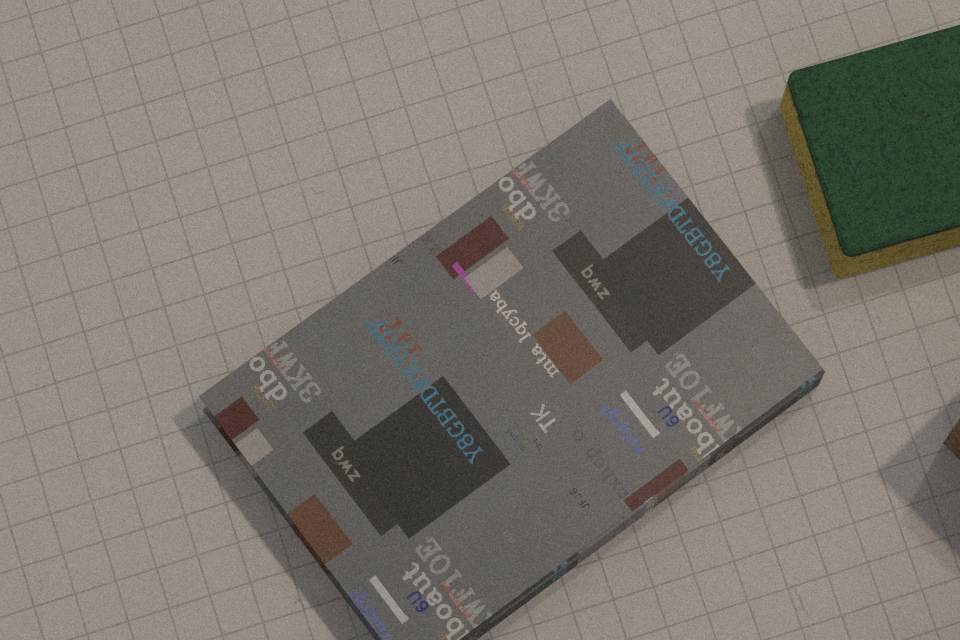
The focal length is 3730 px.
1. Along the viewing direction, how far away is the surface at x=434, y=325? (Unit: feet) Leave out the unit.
4.3
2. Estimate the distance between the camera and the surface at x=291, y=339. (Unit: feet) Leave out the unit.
4.2
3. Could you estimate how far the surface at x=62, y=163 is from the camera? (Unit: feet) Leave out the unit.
4.4
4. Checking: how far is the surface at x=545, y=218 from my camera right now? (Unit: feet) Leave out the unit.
4.3
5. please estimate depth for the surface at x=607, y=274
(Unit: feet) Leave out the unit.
4.3
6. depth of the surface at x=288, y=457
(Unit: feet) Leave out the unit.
4.2
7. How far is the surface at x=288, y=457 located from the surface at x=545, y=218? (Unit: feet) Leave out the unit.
0.4
